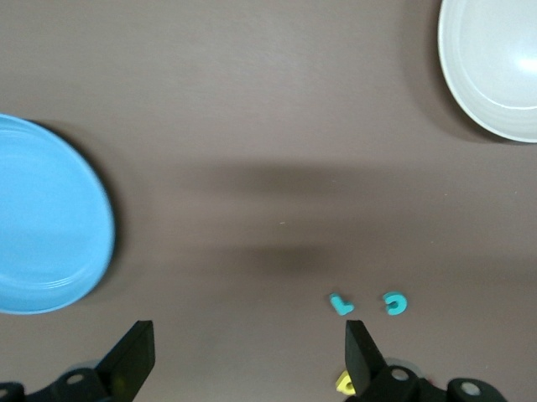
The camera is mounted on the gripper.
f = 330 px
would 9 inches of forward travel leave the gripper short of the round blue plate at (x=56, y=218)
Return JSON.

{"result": false}

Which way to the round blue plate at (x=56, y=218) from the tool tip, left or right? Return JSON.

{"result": "left"}

